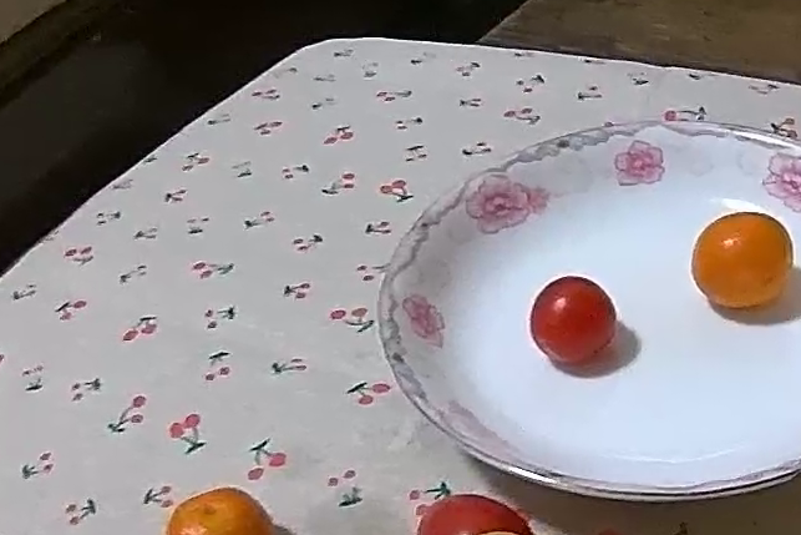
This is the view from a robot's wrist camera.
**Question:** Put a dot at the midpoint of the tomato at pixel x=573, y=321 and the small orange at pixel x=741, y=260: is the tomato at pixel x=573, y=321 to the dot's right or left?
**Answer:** Left.

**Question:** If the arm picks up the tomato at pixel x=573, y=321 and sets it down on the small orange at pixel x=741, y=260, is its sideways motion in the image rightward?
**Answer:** Yes.

